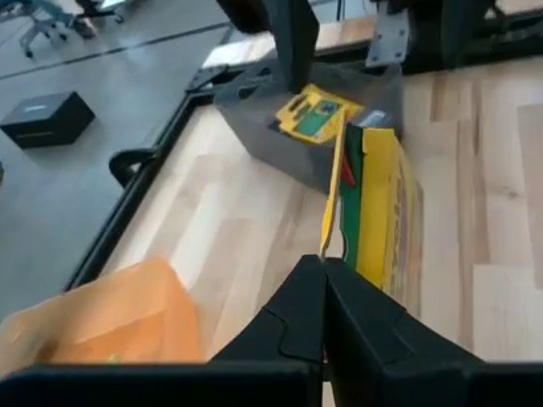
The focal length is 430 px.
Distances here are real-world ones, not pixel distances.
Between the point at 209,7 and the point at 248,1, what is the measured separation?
3.433m

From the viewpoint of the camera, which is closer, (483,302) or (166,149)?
(483,302)

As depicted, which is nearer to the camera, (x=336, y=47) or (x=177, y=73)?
(x=336, y=47)

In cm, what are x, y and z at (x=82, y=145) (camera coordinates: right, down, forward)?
(-113.5, -35.2, 260.4)

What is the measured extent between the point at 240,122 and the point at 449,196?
9.47 inches

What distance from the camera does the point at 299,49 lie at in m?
0.206

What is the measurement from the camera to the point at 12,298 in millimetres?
1888

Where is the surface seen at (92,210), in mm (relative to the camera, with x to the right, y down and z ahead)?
(-870, 32, 2103)

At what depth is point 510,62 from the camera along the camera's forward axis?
48.9 cm

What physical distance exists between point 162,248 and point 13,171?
2.667 m

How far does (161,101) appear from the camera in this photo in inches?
102.11

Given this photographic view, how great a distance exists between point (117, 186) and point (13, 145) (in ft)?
4.377

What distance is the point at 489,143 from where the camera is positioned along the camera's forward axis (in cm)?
42.4

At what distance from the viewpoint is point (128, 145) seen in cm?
239.1

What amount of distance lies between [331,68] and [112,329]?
38.6 cm

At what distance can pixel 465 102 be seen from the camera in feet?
1.556

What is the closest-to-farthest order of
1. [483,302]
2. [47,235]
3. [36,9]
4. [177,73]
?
[483,302] → [47,235] → [177,73] → [36,9]

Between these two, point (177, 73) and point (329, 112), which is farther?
point (177, 73)

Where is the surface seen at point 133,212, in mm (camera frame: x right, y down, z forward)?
(-179, 12, 563)

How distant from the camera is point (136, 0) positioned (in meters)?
4.129

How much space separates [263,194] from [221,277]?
0.370 feet

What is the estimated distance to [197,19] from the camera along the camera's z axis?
10.748 ft

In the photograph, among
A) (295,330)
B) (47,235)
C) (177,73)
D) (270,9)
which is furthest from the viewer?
(177,73)
